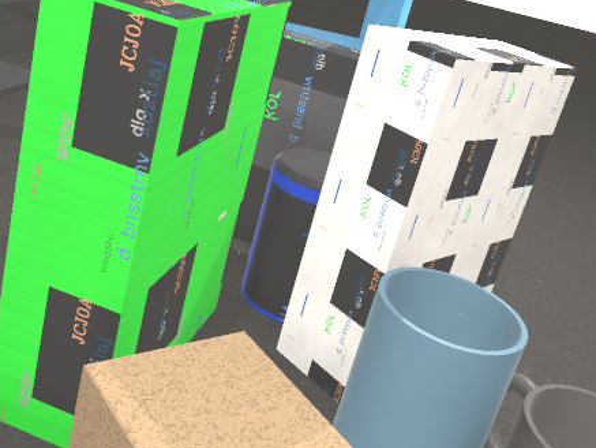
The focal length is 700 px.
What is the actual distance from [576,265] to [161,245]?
543mm

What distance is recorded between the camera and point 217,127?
0.355 m

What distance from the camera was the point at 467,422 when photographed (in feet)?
1.064

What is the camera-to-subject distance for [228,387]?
0.291 meters

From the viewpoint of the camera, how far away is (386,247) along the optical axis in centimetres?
39.4

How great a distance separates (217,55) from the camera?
0.317 m

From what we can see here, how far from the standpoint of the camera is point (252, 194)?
0.555m

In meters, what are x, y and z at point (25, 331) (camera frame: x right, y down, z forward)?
(-0.127, 0.049, 0.334)

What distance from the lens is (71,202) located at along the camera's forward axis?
0.303 metres

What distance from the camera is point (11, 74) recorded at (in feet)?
2.659

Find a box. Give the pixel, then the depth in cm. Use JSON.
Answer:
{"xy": [126, 178], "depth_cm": 29.2}

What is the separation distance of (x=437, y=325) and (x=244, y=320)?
15.7 centimetres

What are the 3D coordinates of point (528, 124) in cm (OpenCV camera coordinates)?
(14.6, -6.2, 43.7)
